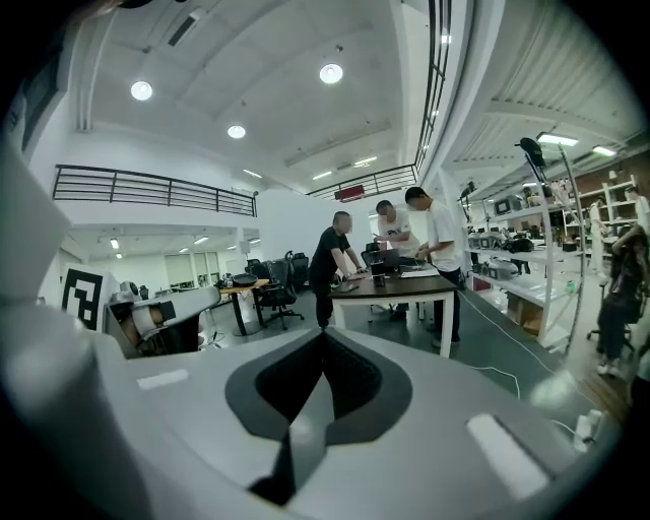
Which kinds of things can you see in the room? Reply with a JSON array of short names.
["people", "table", "laptop", "office chairs", "shelves", "ceiling lights", "railing"]
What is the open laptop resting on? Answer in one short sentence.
The laptop is on the dark-topped table with white legs.
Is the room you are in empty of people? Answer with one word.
No
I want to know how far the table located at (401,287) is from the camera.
0.90 m
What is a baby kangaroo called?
A joey
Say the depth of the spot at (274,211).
4.77 m
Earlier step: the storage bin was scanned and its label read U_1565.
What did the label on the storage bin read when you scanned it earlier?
U_1565
